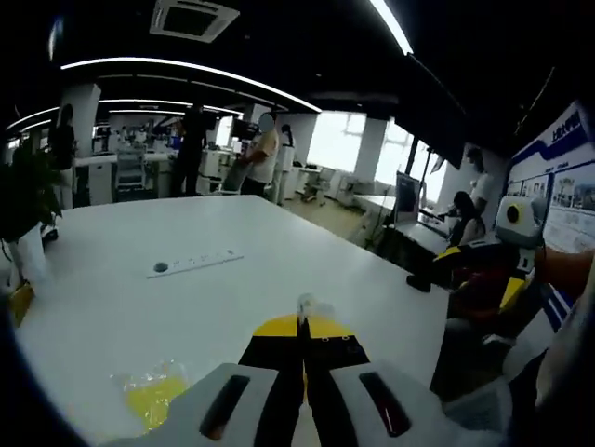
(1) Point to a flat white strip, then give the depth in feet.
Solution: x=195, y=265, 1.5 ft
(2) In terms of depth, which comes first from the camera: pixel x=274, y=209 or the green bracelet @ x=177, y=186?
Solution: No green bracelet in view, so I can't say.
